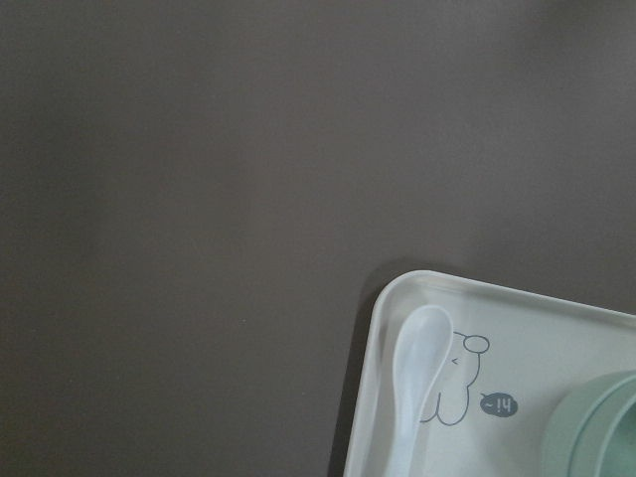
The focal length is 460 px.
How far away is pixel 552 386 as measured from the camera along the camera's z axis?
12.79 inches

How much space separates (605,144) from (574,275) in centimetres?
10.4

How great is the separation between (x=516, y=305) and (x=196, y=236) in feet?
0.73

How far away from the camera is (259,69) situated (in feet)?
1.00

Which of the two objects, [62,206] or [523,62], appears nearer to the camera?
[62,206]

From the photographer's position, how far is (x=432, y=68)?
327 millimetres

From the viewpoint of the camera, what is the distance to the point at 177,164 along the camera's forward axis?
0.29 metres

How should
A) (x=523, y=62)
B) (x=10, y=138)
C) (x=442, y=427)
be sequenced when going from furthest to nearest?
(x=523, y=62)
(x=442, y=427)
(x=10, y=138)

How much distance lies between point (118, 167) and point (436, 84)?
0.22 metres

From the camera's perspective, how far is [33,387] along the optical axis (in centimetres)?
26.7

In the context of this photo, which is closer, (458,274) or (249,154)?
(249,154)

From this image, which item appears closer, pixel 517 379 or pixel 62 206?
pixel 62 206

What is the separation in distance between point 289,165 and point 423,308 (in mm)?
126

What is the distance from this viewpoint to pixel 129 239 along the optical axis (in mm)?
283

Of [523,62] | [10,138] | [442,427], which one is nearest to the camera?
[10,138]

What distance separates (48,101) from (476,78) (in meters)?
0.28

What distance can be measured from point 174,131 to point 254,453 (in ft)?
0.68

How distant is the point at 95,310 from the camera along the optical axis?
0.907 ft

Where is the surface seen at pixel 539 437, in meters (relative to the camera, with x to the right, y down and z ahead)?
(0.154, 0.137, 0.321)

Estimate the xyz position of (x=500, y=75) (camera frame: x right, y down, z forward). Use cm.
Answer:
(13.2, -12.1, 33.7)

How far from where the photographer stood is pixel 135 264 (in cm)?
28.2

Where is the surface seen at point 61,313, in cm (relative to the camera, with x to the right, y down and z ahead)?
(-15.2, 4.3, 27.3)

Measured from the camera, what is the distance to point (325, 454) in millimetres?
294
